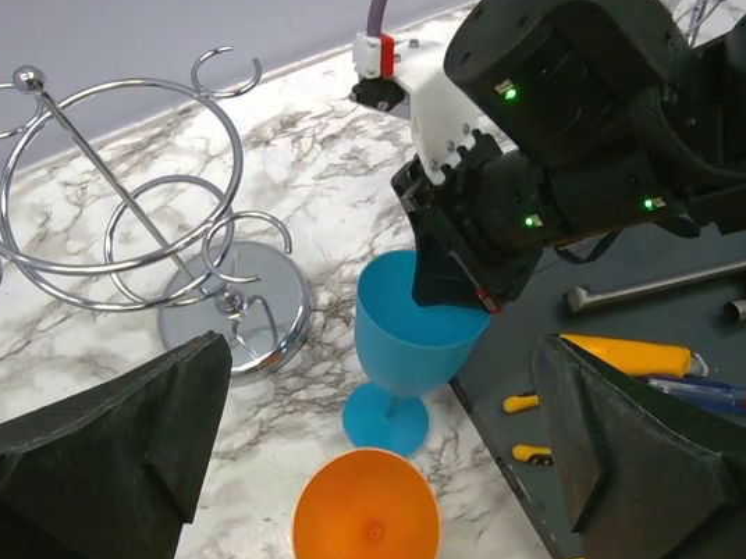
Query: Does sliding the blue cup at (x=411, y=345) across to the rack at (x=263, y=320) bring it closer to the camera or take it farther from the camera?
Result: farther
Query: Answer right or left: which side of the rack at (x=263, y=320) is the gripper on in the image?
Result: right
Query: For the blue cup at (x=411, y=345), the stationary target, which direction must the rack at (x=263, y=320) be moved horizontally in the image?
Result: right
